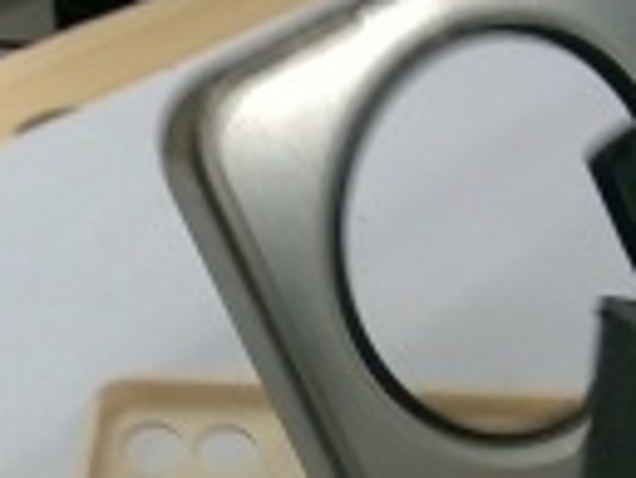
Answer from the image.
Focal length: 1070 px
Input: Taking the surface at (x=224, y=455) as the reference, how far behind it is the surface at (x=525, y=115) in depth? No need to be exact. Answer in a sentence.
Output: The front-to-back separation from the surface at (x=224, y=455) back to the surface at (x=525, y=115) is 0.16 m.
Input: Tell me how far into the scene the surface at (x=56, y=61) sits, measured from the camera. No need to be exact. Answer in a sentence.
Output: The distance between the lens and the surface at (x=56, y=61) is 0.53 m.
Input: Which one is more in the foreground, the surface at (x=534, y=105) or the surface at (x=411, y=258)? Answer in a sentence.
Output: From the camera's viewpoint, the closer of the surface at (x=534, y=105) and the surface at (x=411, y=258) is the surface at (x=411, y=258).
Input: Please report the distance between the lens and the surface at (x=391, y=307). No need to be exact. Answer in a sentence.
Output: The distance between the lens and the surface at (x=391, y=307) is 0.36 m.
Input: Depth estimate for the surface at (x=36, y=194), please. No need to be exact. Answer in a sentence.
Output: Measured from the camera, the surface at (x=36, y=194) is 0.40 m away.
